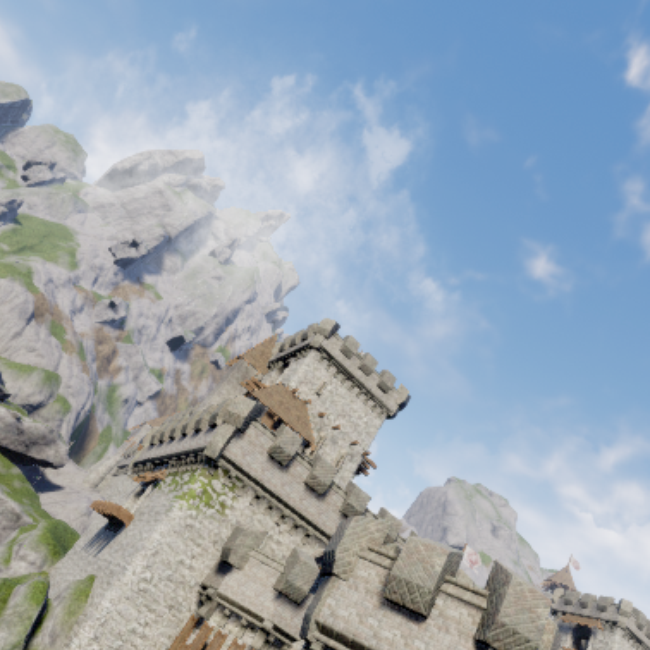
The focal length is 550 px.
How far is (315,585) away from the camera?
38.6 meters

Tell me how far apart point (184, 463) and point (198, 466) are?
401 centimetres

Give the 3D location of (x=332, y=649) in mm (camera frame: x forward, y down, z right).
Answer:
(14976, 9130, 266)

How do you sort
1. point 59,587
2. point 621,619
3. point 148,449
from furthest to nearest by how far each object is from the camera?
point 621,619 > point 148,449 > point 59,587

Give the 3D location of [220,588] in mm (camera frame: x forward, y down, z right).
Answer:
(27500, 13292, -5033)

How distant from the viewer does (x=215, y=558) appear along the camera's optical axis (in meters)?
30.1

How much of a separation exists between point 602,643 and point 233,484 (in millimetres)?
57462

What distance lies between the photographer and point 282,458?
107 feet

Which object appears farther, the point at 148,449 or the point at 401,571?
the point at 148,449

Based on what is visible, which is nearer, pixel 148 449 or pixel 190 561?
pixel 190 561

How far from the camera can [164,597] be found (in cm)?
2842

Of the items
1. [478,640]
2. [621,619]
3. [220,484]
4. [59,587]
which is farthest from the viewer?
[621,619]

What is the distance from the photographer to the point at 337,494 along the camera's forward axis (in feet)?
112

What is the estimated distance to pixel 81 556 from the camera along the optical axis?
127ft

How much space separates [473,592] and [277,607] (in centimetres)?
1503

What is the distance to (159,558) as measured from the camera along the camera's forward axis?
94.5 ft

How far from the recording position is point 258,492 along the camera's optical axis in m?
31.8

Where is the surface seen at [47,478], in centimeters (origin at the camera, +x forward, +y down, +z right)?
(7743, 2110, -3651)

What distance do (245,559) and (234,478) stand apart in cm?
489

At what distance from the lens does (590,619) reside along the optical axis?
211 ft

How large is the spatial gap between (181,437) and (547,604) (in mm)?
30540

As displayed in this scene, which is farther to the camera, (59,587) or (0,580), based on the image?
(59,587)

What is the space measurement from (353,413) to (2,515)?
35.3 m
